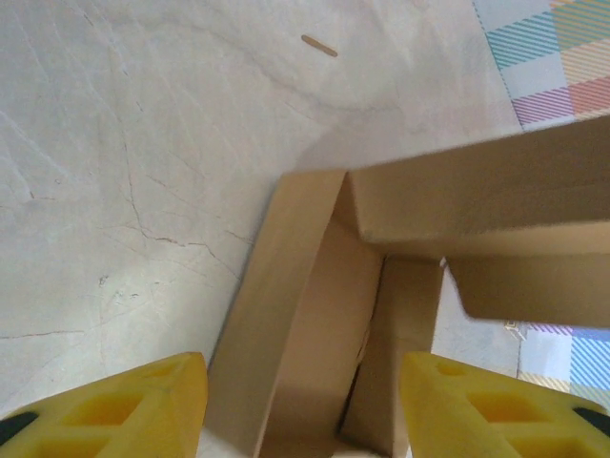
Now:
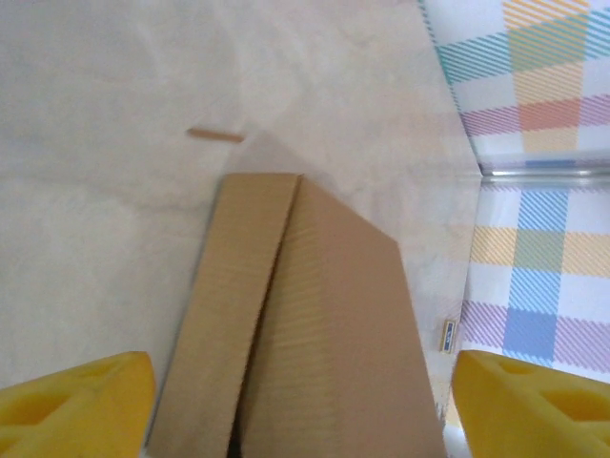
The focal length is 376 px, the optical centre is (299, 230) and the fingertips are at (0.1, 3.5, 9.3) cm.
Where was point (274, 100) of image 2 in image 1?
[357, 33]
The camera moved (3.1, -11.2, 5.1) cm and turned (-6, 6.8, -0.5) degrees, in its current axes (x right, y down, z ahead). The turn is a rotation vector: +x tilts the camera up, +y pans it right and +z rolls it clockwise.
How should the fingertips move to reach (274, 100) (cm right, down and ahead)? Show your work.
Match in image 1: (357, 33)
Lens distortion: small
With the camera's turn undone = (357, 33) rotated by (6, -6.8, 0.5) degrees = (316, -17)
Shift in y = -17 - 100 = -117 px
Pixels from centre = -17 - 230 = -247 px
Depth = (focal length · move down - pixels from centre · move ahead) / shift = (376 · (-11.2) - (-247) · 5.1) / (-117) = (-4211.2 - (-1259.7)) / (-117) = -2951.5 / (-117) = 25.2 cm
Right of the camera = (x - centre x) · depth / focal length = (274 - 299) · 25.2 / 376 = -1.7 cm
Down from the camera = (y - centre y) · depth / focal length = (100 - 230) · 25.2 / 376 = -8.7 cm
Offset = (right, down, depth) - fingertips = (-1.7, -8.7, 25.2) - (0.1, 3.5, 9.3) = (-1.8, -12.2, 15.9) cm
Between the fingers? no
